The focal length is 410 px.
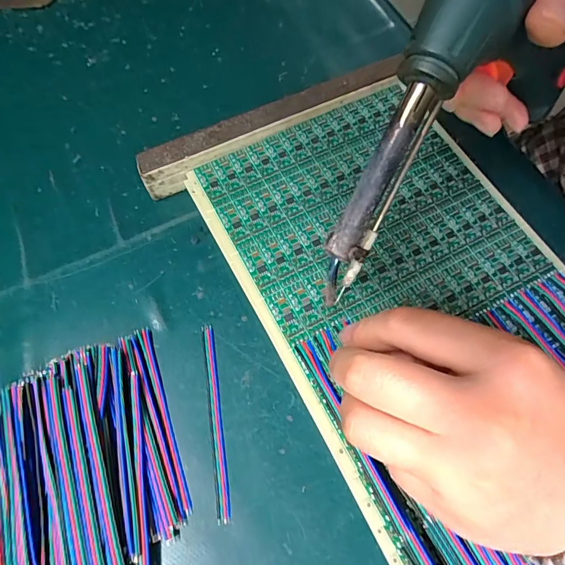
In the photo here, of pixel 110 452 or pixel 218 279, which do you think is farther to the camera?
pixel 218 279

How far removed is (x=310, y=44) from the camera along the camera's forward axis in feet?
1.094

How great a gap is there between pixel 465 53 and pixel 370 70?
4.95 inches

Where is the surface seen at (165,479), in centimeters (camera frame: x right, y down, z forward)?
(-5.8, 9.7, 20.2)

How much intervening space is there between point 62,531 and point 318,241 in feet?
0.618

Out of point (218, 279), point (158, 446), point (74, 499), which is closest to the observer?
point (74, 499)

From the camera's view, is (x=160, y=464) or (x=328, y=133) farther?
(x=328, y=133)

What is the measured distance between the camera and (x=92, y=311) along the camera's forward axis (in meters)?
0.237

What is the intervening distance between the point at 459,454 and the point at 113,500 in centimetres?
15.4

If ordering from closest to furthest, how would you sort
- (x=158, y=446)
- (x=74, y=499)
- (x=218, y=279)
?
1. (x=74, y=499)
2. (x=158, y=446)
3. (x=218, y=279)

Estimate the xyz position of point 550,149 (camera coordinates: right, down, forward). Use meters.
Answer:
(0.204, -0.101, 0.311)

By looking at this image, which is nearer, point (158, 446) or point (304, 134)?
point (158, 446)

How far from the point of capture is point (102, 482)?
7.52 inches

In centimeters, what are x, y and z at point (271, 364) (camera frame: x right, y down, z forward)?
(-0.6, 4.6, 22.8)

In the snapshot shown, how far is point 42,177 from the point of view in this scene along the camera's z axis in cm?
27.6

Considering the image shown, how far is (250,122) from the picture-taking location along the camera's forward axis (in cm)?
26.1

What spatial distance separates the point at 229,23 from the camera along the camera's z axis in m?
0.344

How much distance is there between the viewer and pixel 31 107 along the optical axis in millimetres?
305

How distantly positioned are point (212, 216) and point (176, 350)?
0.082 metres

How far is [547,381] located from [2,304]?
27.4 cm

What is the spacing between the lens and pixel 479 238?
0.792ft

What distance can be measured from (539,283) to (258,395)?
168mm

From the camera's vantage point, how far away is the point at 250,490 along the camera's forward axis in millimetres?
202
